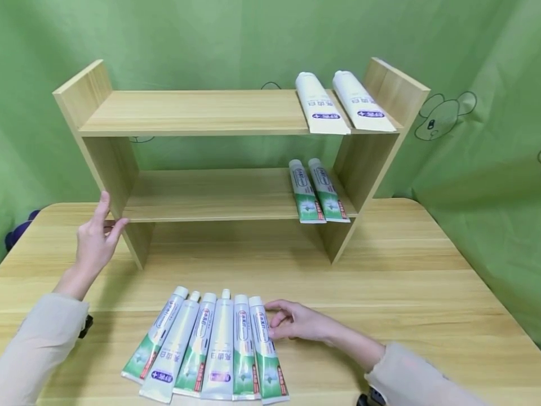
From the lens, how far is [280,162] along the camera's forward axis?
0.65 m

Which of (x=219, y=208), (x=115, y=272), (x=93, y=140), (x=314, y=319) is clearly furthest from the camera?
(x=115, y=272)

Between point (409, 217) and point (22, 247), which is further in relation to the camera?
point (409, 217)

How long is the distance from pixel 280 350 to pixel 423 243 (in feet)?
1.43

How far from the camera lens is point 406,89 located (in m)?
0.35

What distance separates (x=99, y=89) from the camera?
1.192ft

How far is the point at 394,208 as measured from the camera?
2.494ft

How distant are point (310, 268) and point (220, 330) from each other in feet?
0.76

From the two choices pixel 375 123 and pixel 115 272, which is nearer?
pixel 375 123

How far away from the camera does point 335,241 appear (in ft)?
1.94

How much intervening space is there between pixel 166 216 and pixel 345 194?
32.3 centimetres

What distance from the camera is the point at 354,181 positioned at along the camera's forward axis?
49.1 cm

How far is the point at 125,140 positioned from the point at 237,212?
240mm

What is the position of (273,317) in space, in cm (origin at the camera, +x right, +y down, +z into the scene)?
(0.5, 22.7, 49.4)

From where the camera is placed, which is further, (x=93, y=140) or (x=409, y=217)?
(x=409, y=217)

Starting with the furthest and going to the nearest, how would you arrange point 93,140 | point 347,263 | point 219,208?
point 347,263 > point 219,208 > point 93,140

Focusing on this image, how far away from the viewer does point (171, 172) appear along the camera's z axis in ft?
1.75

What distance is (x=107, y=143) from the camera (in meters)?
0.38

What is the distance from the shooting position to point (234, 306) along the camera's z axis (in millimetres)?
489

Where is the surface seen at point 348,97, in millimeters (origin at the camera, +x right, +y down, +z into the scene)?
(103, -157, 380)

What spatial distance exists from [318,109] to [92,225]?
1.196ft

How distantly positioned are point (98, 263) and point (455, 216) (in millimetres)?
747

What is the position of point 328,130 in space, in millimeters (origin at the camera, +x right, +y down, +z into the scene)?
(67, -95, 330)
